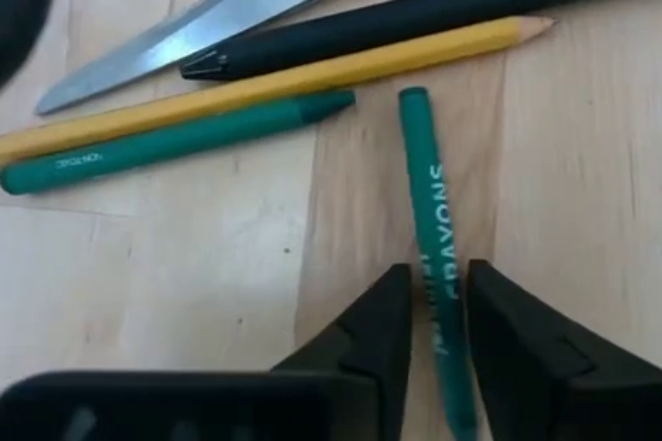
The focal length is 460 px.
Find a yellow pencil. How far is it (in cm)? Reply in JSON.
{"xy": [296, 75], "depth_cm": 9.2}
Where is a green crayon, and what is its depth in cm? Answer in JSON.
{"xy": [424, 203], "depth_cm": 8.9}
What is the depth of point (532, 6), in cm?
9.8
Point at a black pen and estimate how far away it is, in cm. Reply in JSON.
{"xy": [454, 4], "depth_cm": 9.4}
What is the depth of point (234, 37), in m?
0.097
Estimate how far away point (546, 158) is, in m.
0.098
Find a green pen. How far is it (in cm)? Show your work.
Position in the image: (172, 146)
Edge pixels: (0, 185), (353, 97)
Size in pixels = sqrt((353 - 0)**2 + (185 - 97)**2) = 364 px
Actual size ~ 7.6 cm
Depth = focal length * actual size / size in pixels = 460 * 7.6 / 364 = 9.6 cm
